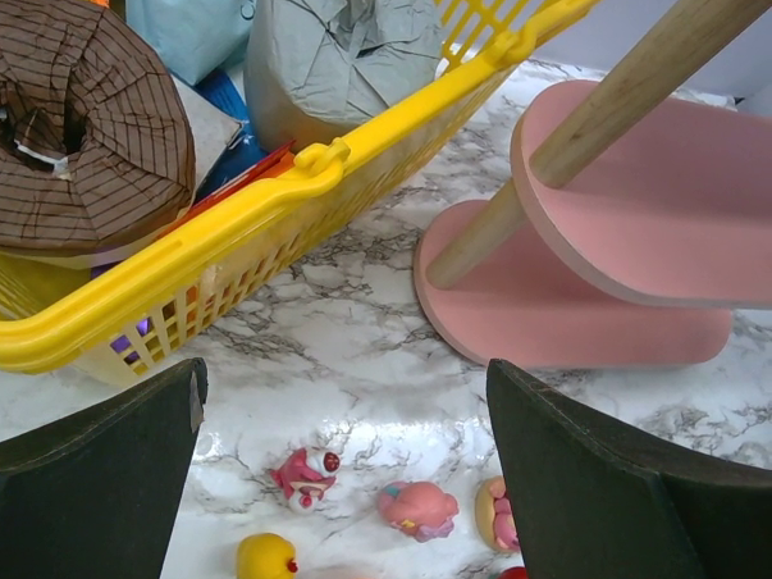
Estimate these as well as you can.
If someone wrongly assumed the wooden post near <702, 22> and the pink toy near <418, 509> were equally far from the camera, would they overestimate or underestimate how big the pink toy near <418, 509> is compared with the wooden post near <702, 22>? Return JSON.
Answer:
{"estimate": "underestimate"}
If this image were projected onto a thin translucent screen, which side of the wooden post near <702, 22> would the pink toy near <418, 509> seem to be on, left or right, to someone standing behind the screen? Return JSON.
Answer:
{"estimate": "right"}
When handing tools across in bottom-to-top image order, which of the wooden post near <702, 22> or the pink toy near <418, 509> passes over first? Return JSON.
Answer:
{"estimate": "the pink toy"}
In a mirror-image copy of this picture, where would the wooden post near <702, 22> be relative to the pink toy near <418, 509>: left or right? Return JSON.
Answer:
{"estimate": "left"}
